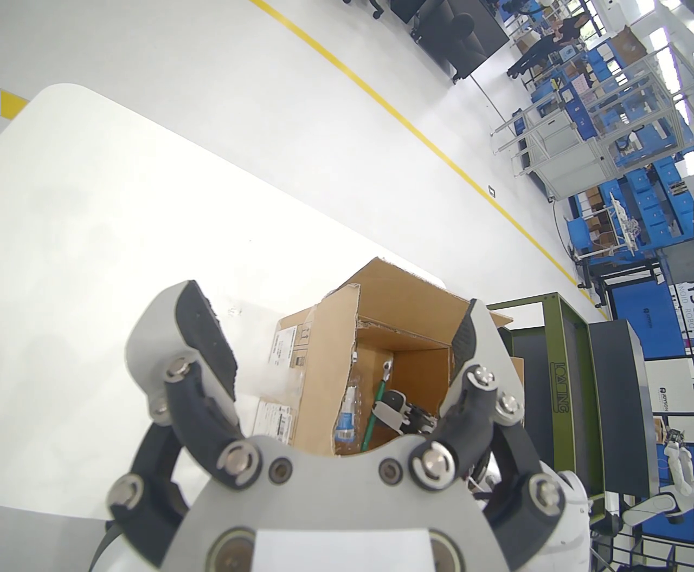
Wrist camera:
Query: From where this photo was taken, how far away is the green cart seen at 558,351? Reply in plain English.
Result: 0.82 m or so.
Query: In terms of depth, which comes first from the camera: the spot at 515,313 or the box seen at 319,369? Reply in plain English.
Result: Closer: the box seen at 319,369
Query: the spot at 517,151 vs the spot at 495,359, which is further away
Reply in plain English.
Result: The spot at 517,151 is farther.
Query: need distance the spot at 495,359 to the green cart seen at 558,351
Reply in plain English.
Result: Just about 1.01 m.
